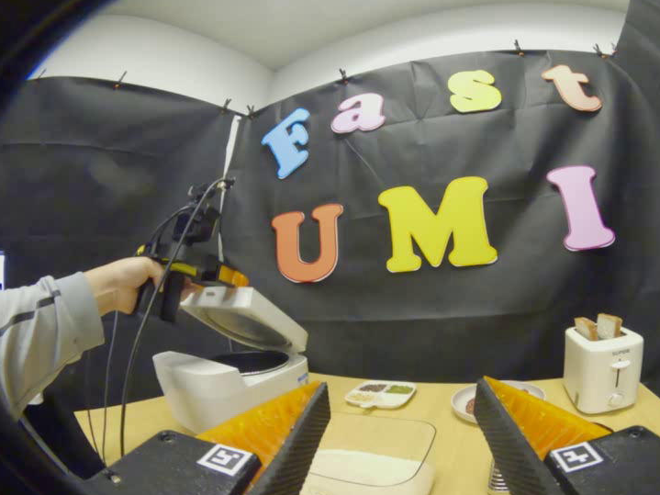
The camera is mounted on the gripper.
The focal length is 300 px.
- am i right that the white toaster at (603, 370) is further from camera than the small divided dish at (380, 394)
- No
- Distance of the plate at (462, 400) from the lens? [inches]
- 20.1 inches
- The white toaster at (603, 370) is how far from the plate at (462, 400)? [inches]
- 12.3 inches
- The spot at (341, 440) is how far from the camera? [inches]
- 16.9 inches
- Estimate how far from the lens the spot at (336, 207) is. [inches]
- 42.2 inches
